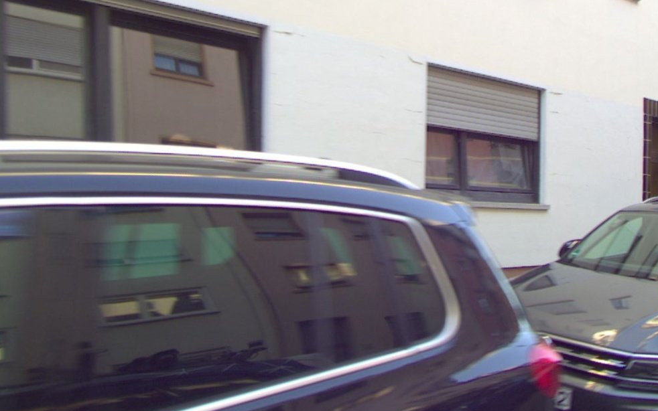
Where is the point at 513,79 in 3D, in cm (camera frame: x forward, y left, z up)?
(784, -221, 146)

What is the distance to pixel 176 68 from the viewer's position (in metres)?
9.31

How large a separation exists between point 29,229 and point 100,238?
13 cm

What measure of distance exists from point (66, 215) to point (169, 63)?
26.5ft

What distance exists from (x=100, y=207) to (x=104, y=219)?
3cm

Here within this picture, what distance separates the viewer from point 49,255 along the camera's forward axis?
4.36 ft

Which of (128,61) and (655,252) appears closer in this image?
(655,252)

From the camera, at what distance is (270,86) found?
19.5ft

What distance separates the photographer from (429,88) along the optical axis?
23.5 ft

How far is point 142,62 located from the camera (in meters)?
9.00

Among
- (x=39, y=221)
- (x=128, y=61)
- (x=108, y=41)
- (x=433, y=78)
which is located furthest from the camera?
(x=128, y=61)

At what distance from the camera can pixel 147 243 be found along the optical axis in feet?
4.91

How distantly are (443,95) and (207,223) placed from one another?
603cm

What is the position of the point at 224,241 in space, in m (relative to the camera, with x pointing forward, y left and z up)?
(1.61, 0.24, -0.08)

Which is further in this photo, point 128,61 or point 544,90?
point 128,61

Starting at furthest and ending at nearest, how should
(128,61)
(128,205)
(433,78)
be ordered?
(128,61), (433,78), (128,205)

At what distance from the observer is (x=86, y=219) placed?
141cm

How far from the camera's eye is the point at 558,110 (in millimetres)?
8359

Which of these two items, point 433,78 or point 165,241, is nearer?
point 165,241

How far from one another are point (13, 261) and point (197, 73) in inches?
333

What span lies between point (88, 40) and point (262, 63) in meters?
1.43

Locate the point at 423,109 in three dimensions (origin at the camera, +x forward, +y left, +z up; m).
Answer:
(6.98, -1.01, 0.97)

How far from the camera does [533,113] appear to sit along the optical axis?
820 cm
